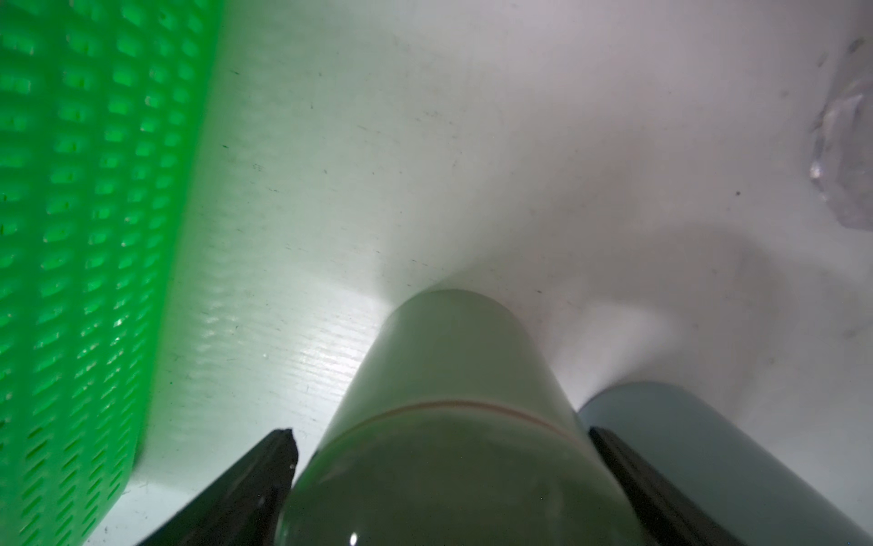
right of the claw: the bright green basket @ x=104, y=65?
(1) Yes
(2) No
(2)
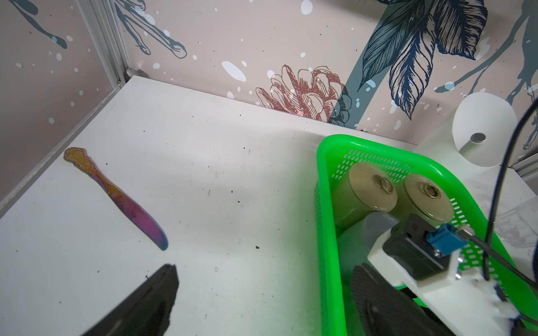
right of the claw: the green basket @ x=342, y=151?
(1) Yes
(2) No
(1)
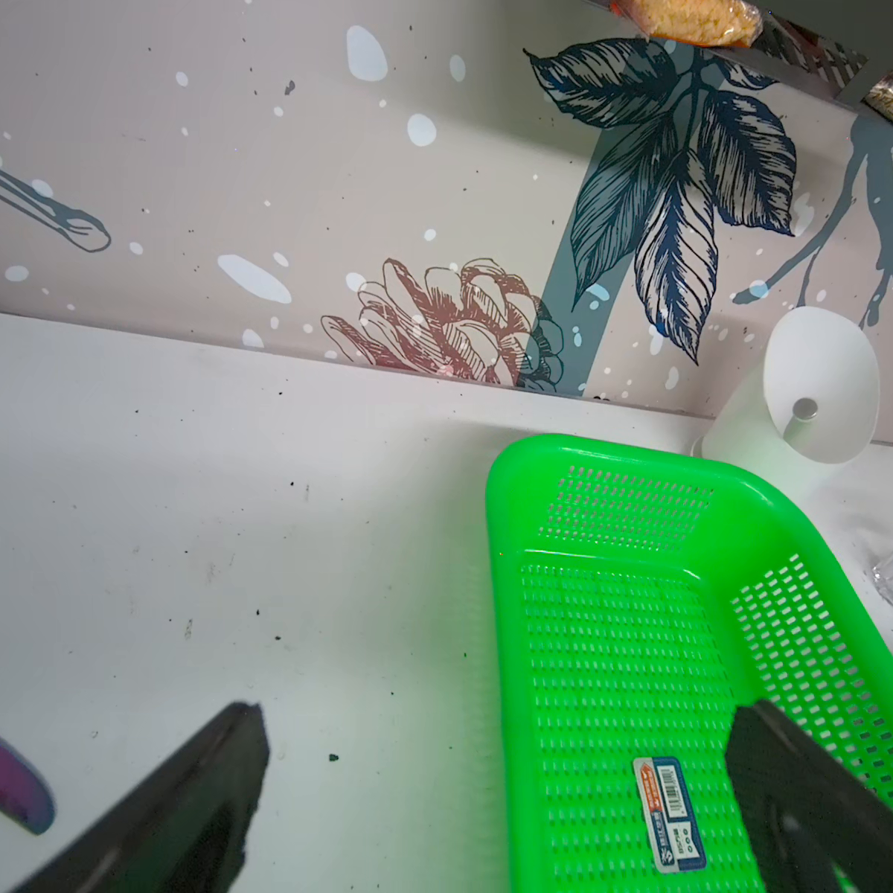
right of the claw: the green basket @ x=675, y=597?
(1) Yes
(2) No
(1)
